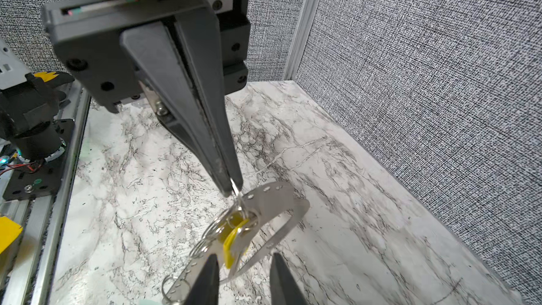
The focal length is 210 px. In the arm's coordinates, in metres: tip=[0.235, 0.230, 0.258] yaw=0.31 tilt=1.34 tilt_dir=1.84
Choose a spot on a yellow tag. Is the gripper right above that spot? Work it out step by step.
Yellow tag: pixel (229, 260)
Going straight down, the gripper lands: below the image
Error right in the image ≈ -0.004 m
Error up in the image ≈ 0.013 m
Image right, in the arm's axes = (cos(yaw), sin(yaw)) = (cos(0.31), sin(0.31)) = (0.952, 0.305)
Image up, in the arm's axes = (-sin(yaw), cos(yaw)) = (-0.305, 0.952)
Move = error right * image right + error up * image up = -0.004 * (0.952, 0.305) + 0.013 * (-0.305, 0.952) = (-0.008, 0.011) m
New position = tip + move = (0.235, 0.230) + (-0.008, 0.011) = (0.227, 0.241) m
Length of the move = sqrt((-0.008)^2 + 0.011^2) = 0.014 m
Lined up (within 0.02 m)? 0.014 < 0.02, so yes
